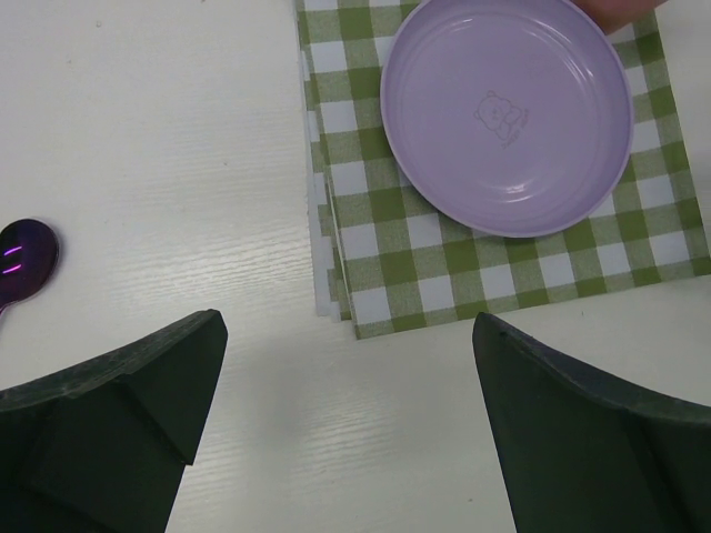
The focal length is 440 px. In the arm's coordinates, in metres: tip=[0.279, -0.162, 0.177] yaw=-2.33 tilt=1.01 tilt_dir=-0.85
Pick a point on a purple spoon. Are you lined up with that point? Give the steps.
Purple spoon: pixel (28, 241)
Going straight down, the gripper lands at: (322, 318)
Error right in the picture ≈ -0.189 m
Error up in the picture ≈ 0.047 m
Picture right, in the arm's axes = (cos(yaw), sin(yaw)) = (cos(-2.33), sin(-2.33)) = (-0.688, -0.725)
Picture up, in the arm's axes = (-sin(yaw), cos(yaw)) = (0.725, -0.688)
Move = error right × picture right + error up × picture up = -0.189 × (-0.688, -0.725) + 0.047 × (0.725, -0.688) = (0.164, 0.105) m
Goal = tip + move = (0.279, -0.162) + (0.164, 0.105) = (0.443, -0.057) m
Distance to move = √(0.164² + 0.105²) = 0.195 m
Lined up (within 0.02 m)? 0.195 ≥ 0.02, so no
